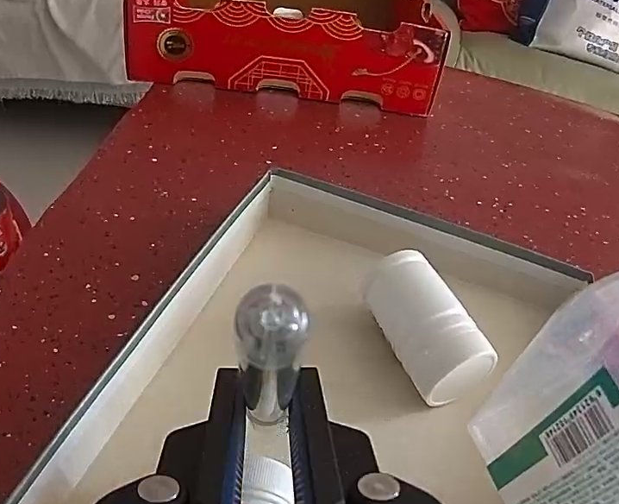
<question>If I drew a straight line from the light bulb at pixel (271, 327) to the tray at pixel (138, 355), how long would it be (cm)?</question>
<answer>Straight-line distance, the light bulb at pixel (271, 327) to the tray at pixel (138, 355): 13.7 centimeters.</answer>
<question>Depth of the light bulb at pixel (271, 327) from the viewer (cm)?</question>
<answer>The light bulb at pixel (271, 327) appears at a camera distance of 9.4 centimeters.</answer>
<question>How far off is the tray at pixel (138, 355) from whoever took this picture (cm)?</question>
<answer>From the viewpoint of this photo, the tray at pixel (138, 355) is 21.1 centimeters away.</answer>
